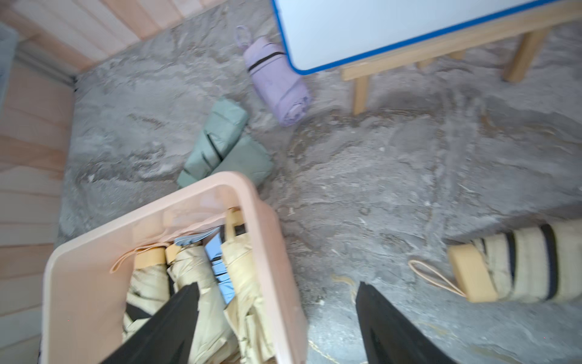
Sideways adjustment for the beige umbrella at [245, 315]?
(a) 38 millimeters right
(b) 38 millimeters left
(b) 38 millimeters left
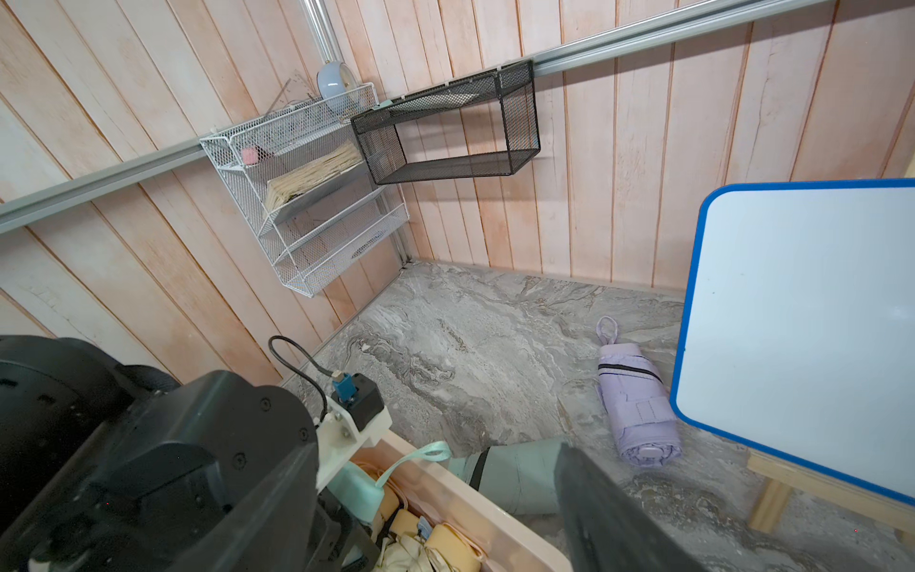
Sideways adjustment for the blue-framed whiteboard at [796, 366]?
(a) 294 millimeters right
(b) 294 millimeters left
(a) 294 millimeters right
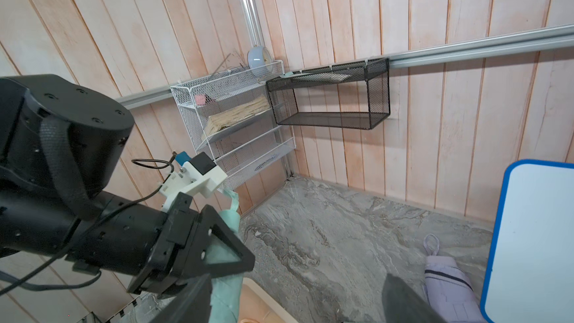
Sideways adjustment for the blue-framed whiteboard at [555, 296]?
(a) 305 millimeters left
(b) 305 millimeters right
(b) 305 millimeters right
